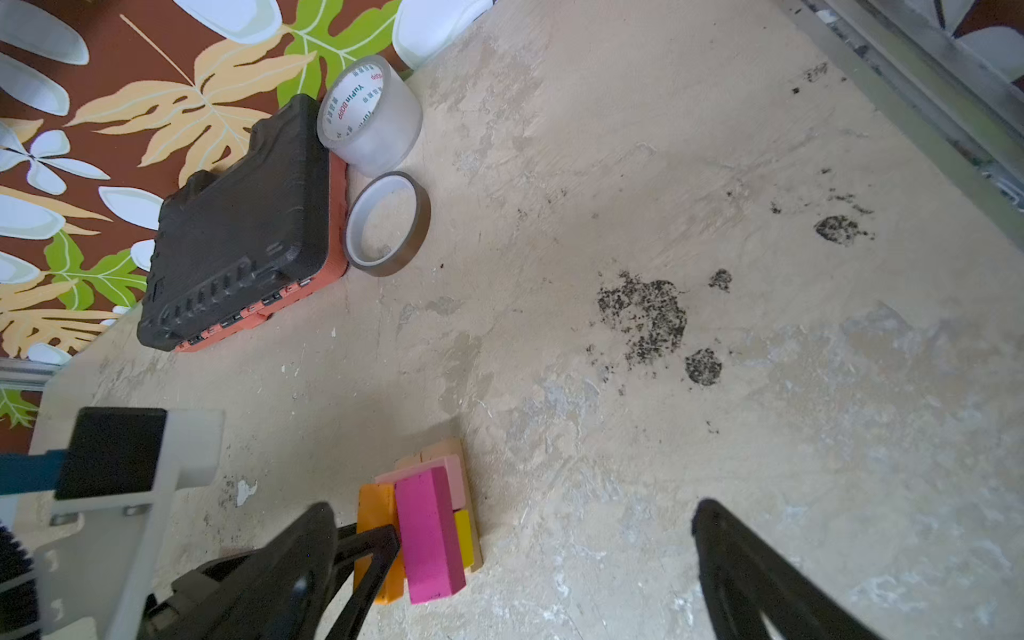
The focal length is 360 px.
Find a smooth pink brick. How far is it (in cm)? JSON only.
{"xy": [435, 574], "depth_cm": 19.3}
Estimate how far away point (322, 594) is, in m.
0.091
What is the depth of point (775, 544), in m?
0.171
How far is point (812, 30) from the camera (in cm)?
22.3
